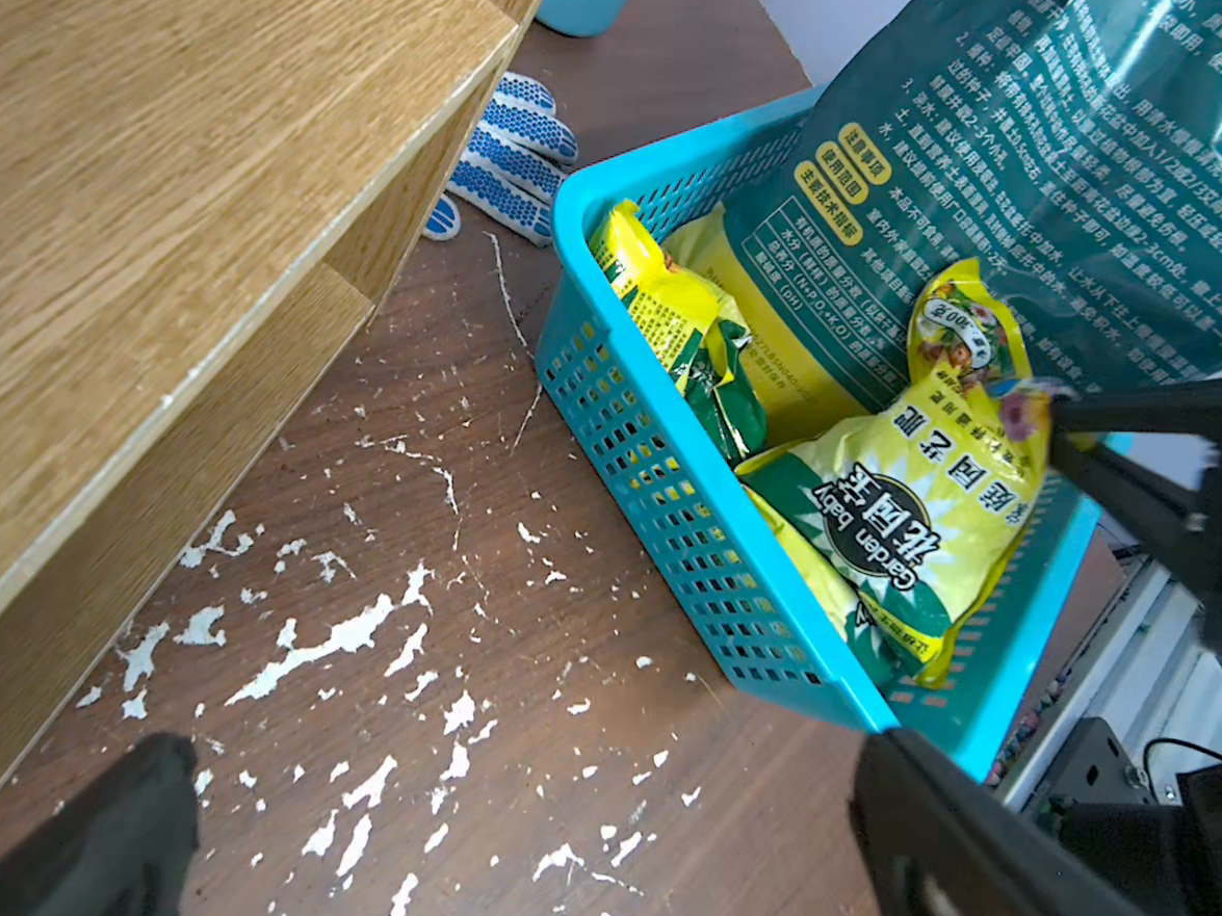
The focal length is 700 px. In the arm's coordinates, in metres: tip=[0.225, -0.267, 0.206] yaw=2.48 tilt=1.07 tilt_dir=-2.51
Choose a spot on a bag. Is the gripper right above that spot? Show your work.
Bag: at (903, 514)
Going straight down, the gripper lands at: (264, 797)
Error right in the image ≈ 0.212 m
Error up in the image ≈ 0.092 m
Image right, in the arm's axes = (cos(yaw), sin(yaw)) = (cos(2.48), sin(2.48)) = (-0.789, 0.614)
Image up, in the arm's axes = (-sin(yaw), cos(yaw)) = (-0.614, -0.789)
Move = error right × image right + error up × image up = 0.212 × (-0.789, 0.614) + 0.092 × (-0.614, -0.789) = (-0.224, 0.058) m
Target = tip + move = (0.225, -0.267) + (-0.224, 0.058) = (0.001, -0.209) m
Length of the move = √((-0.224)² + 0.058²) = 0.231 m
Lined up (within 0.02 m)? 0.231 ≥ 0.02, so no
